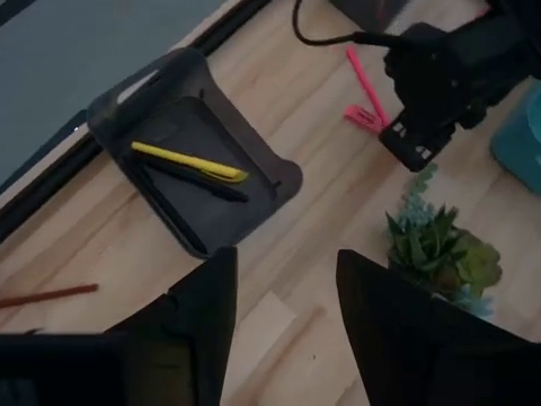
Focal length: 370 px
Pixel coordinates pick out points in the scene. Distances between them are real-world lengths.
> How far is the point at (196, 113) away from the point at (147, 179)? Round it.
4 inches
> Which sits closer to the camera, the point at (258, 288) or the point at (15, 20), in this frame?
the point at (258, 288)
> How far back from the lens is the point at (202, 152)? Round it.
17 inches
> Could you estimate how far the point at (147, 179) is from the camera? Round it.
16 inches
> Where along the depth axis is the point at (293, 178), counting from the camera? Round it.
15 inches
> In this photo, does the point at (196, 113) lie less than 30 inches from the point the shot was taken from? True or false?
true
